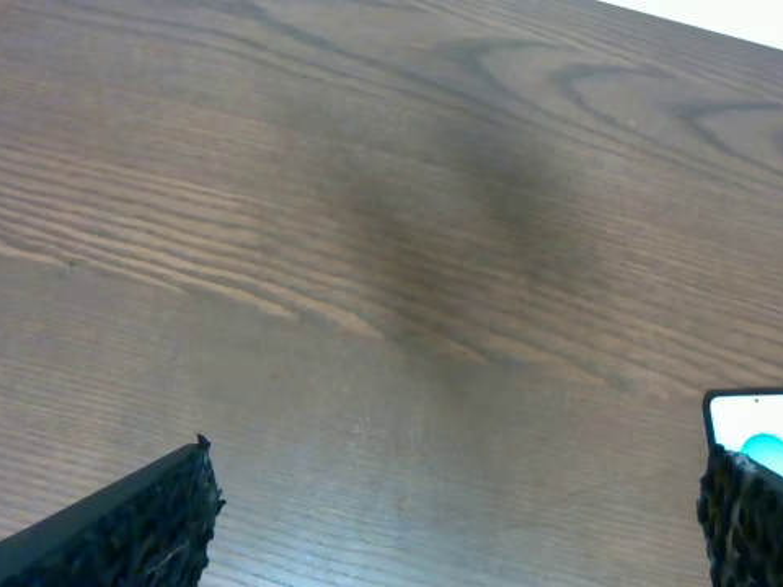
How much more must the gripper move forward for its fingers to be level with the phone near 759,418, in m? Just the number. 0.223
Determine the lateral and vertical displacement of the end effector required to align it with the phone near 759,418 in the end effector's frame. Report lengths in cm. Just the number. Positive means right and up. (+20.5, -16.9)
